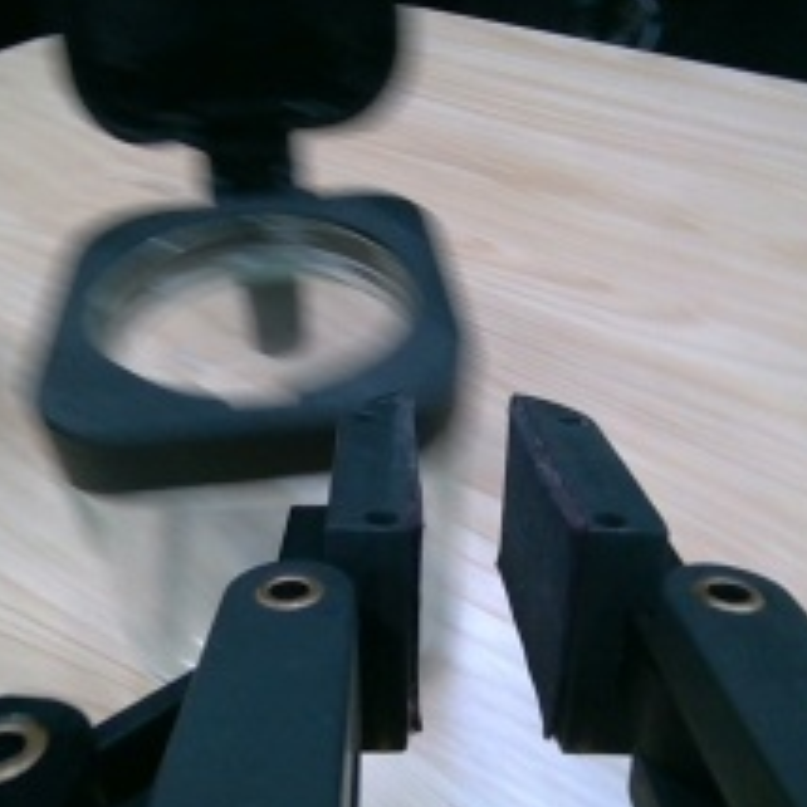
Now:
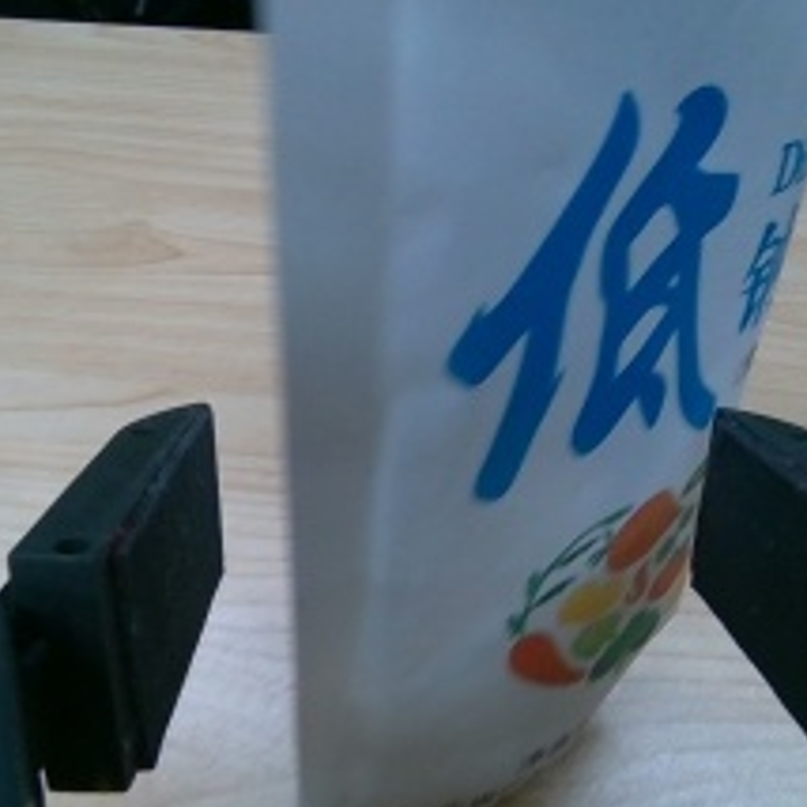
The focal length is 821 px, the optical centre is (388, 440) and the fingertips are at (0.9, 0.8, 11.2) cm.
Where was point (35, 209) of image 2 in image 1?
[735, 212]
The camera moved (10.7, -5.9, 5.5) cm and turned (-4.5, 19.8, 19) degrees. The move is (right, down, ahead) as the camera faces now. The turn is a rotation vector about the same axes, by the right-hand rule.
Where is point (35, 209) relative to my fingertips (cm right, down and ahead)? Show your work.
Same point in image 1: (735, 212)
Lens distortion: small
Corrected for the turn = (735, 212) rotated by (4.5, -19.8, -19) degrees = (345, 106)
Shift in x = 345 - 35 = 310 px
Pixels from centre = 345 - 388 = -43 px
Depth = (focal length · move right - pixels from centre · move ahead) / shift = (821 · 10.7 - (-43) · 5.5) / 310 = (8784.7 - (-236.5)) / 310 = 9021.2 / 310 = 29.1 cm
Right of the camera = (x - centre x) · depth / focal length = (35 - 388) · 29.1 / 821 = -12.5 cm
Down from the camera = (y - centre y) · depth / focal length = (209 - 440) · 29.1 / 821 = -8.2 cm
From the fingertips = (right, down, depth) - fingertips = (-12.5, -8.2, 29.1) - (0.9, 0.8, 11.2) = (-13.4, -9.0, 17.9) cm
Is that point where the fingertips would close? no
